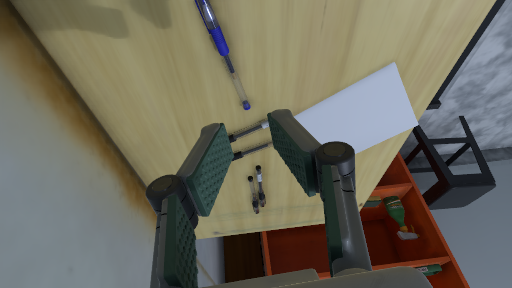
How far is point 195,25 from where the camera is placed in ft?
0.858

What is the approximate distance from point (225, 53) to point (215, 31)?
0.083ft

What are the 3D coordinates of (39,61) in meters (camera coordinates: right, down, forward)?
(-0.206, -0.079, 0.264)

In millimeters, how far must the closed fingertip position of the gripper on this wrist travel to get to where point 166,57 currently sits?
178

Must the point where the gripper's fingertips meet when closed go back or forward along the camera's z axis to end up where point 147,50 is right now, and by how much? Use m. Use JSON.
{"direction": "forward", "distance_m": 0.118}

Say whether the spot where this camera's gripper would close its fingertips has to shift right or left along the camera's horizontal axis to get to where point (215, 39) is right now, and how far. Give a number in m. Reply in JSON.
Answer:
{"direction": "left", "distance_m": 0.035}

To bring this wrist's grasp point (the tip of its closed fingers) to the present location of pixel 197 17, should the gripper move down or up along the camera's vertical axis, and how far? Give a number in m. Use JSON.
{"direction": "up", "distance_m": 0.116}

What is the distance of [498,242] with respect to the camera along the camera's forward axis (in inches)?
65.06

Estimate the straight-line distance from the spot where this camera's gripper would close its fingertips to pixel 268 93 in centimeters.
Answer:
19.4

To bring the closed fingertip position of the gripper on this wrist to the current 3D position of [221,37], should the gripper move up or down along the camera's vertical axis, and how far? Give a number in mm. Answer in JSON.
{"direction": "up", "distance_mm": 101}

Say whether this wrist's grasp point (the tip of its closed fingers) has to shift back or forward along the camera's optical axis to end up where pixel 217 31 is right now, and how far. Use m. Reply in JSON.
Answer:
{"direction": "forward", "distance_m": 0.099}

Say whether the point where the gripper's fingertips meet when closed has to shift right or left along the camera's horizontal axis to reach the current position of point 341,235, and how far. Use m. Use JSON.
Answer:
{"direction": "right", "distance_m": 0.028}

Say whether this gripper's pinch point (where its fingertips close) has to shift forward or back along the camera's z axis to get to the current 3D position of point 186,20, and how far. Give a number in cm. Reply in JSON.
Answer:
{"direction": "forward", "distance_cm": 9.9}

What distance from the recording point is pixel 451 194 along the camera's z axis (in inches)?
57.75

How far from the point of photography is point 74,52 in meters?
0.269

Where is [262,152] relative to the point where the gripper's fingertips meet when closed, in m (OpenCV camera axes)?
(0.014, 0.014, 0.281)

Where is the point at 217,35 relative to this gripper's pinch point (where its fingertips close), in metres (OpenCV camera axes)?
(-0.033, -0.101, 0.102)

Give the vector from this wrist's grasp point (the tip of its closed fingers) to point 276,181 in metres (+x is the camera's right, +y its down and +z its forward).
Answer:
(0.042, 0.071, 0.362)
